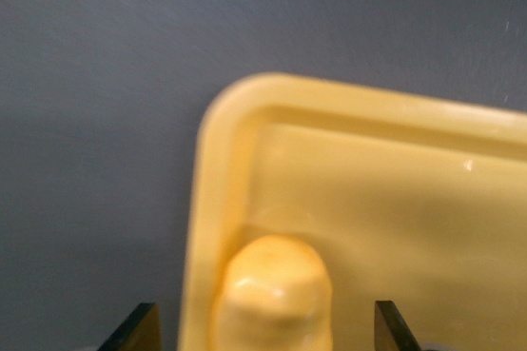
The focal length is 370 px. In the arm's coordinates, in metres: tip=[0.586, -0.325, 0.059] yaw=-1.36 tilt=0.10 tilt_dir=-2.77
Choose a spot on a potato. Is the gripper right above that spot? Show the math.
Potato: at (273, 321)
Where the gripper would land: (268, 318)
Offset right in the picture ≈ 0.003 m
Offset up in the picture ≈ -0.003 m
Picture right, in the arm's axes = (cos(yaw), sin(yaw)) = (cos(-1.36), sin(-1.36)) = (0.209, -0.978)
Picture up, in the arm's axes = (-sin(yaw), cos(yaw)) = (0.978, 0.209)
Move = offset right × picture right + offset up × picture up = 0.003 × (0.209, -0.978) + (-0.003) × (0.978, 0.209) = (-0.002, -0.004) m
Goal = tip + move = (0.586, -0.325) + (-0.002, -0.004) = (0.584, -0.329) m
Distance to move = √((-0.002)² + (-0.004)²) = 0.004 m
Lined up (within 0.02 m)? 0.004 < 0.02, so yes
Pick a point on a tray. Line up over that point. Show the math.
Tray: at (439, 231)
Where the gripper would land: (268, 318)
Offset right in the picture ≈ 0.100 m
Offset up in the picture ≈ 0.024 m
Picture right, in the arm's axes = (cos(yaw), sin(yaw)) = (cos(-1.36), sin(-1.36)) = (0.209, -0.978)
Picture up, in the arm's axes = (-sin(yaw), cos(yaw)) = (0.978, 0.209)
Move = offset right × picture right + offset up × picture up = 0.100 × (0.209, -0.978) + 0.024 × (0.978, 0.209) = (0.044, -0.093) m
Goal = tip + move = (0.586, -0.325) + (0.044, -0.093) = (0.630, -0.418) m
Distance to move = √(0.044² + (-0.093)²) = 0.103 m
Lined up before the move (within 0.02 m)? 0.103 ≥ 0.02, so no
